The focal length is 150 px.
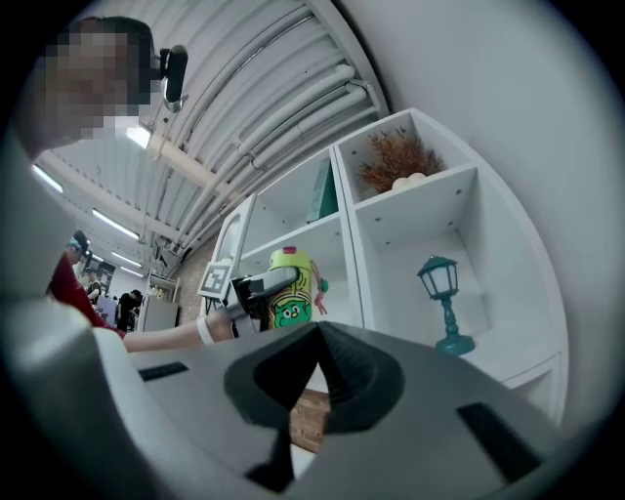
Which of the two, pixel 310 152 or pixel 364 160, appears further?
pixel 310 152

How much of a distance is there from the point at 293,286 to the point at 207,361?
187 millimetres

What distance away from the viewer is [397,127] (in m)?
0.357

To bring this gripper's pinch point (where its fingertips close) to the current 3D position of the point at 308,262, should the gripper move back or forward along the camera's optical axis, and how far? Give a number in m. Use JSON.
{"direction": "forward", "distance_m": 0.159}

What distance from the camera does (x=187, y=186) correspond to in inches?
64.27

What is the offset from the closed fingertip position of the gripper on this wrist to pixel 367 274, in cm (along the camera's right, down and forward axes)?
(9.0, -0.9, 12.2)

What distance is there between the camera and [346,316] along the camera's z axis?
44.2 cm

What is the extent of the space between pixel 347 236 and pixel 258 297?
0.188 metres

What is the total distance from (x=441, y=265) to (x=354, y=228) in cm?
17.9

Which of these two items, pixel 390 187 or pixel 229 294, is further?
pixel 390 187

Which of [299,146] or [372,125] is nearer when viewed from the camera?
[372,125]

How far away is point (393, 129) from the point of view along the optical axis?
0.364 meters

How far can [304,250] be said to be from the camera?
0.438 m

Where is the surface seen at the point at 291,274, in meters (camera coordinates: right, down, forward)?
(-0.036, 0.040, 0.214)

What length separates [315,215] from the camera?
347 mm

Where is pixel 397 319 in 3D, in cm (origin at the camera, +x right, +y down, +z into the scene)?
(22.1, 19.5, 34.6)

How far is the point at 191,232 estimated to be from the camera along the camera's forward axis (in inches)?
74.65

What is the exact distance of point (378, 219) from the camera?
31.3 centimetres

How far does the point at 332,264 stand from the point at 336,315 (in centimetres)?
18.1

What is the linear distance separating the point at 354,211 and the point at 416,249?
0.258 m

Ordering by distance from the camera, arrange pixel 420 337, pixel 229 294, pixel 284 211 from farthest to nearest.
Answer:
pixel 284 211
pixel 420 337
pixel 229 294

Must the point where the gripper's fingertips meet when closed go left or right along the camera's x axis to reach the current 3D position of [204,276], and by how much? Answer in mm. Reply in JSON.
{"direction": "left", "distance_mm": 195}

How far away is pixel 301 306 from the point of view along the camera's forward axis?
0.719ft

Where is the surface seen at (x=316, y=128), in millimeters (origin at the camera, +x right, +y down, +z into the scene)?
(5, -871, 904)

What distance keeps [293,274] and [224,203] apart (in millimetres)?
1710

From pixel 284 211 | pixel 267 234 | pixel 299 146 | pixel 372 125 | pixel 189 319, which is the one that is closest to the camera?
pixel 372 125

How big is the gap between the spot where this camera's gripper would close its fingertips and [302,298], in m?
0.122
